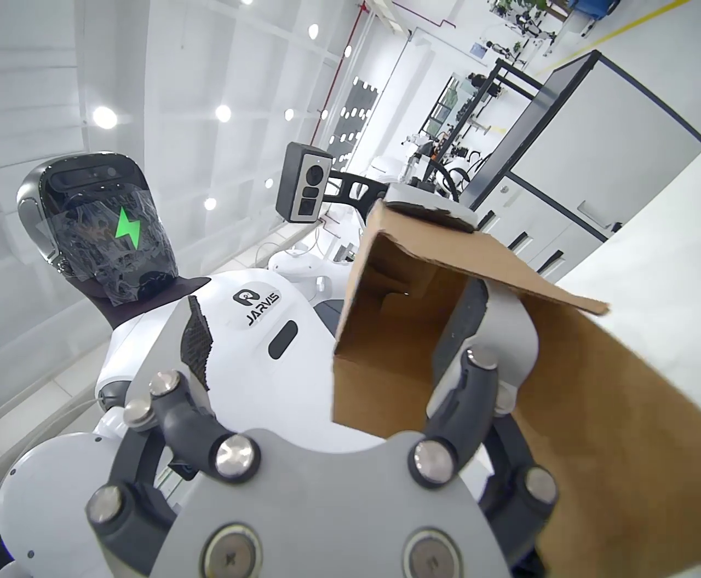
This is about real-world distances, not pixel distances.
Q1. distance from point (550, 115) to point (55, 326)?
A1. ~5.54 m

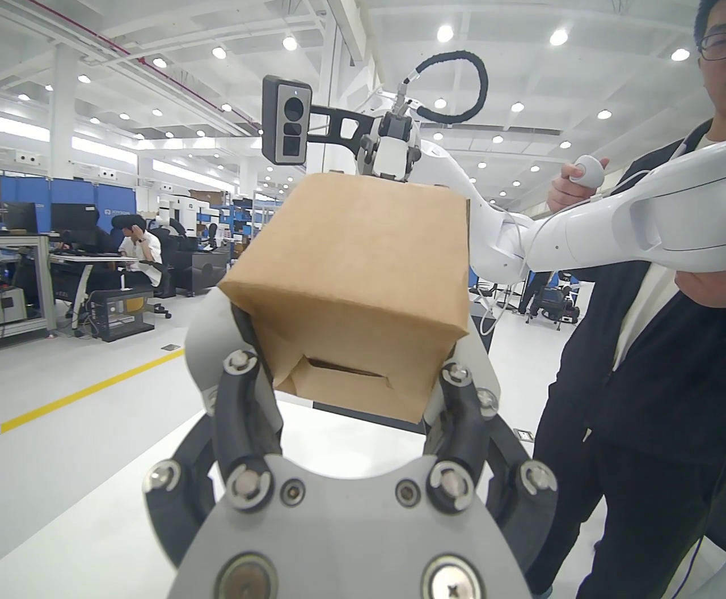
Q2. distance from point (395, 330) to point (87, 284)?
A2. ~3.48 m

